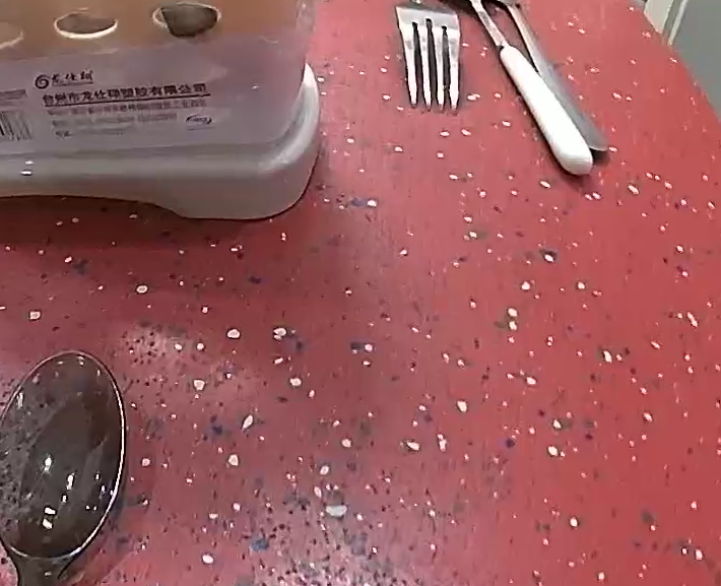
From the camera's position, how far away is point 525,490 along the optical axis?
14.6cm

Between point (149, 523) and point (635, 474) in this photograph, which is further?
point (635, 474)

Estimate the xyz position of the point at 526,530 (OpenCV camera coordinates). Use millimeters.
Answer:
(42, 53, 140)

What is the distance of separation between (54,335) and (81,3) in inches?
3.50

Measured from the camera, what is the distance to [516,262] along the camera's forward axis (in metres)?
0.193

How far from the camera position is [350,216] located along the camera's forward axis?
0.636ft

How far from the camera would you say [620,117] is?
0.265 meters

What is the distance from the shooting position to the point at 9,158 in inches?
6.47

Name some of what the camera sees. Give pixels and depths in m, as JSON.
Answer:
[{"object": "lone dark spoon", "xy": [46, 531], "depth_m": 0.111}, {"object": "red table", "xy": [543, 388], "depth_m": 0.166}, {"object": "beige holder", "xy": [85, 13], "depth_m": 0.131}]

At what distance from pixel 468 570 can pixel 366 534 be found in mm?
26

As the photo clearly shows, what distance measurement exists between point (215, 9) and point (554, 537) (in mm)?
147

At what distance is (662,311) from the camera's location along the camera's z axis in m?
0.193

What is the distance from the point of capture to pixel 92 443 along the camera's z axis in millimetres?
124

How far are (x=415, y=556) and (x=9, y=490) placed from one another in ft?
0.304

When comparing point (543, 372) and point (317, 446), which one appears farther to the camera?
point (543, 372)

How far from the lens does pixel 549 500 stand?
14.5 centimetres

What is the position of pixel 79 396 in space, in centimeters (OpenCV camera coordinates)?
(-6.4, 2.3, 13.1)

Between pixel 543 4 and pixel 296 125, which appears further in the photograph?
pixel 543 4
